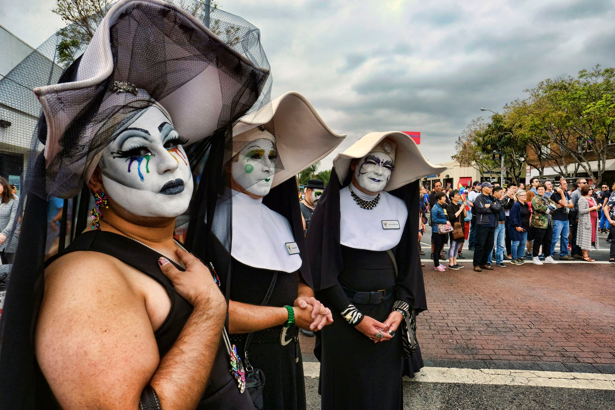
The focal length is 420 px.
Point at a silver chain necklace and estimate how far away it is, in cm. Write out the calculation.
Location: (149, 246)
Opposite edges: (101, 220), (185, 267)
Size in the image = √((185 − 101)² + (267 − 220)²) = 96 px
Actual size ≈ 17.5 cm
Distance from the camera = focal length × actual size / size in the image = 420 × 17.5 / 96 = 76.6 cm
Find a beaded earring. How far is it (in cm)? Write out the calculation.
Location: (97, 207)
Opposite edges: (95, 228), (101, 190)
Size in the image = √((101 − 95)² + (228 − 190)²) = 38 px
Actual size ≈ 6.6 cm
Distance from the camera = focal length × actual size / size in the image = 420 × 6.6 / 38 = 72.9 cm
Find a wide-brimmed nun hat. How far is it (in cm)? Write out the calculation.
Location: (289, 134)
Opposite edges: (236, 125), (341, 142)
Size in the image = √((341 − 236)² + (142 − 125)²) = 106 px
Actual size ≈ 32.2 cm
Distance from the camera = focal length × actual size / size in the image = 420 × 32.2 / 106 = 127.6 cm
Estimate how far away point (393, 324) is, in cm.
141.0
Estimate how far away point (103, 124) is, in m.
0.63
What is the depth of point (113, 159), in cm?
70.4
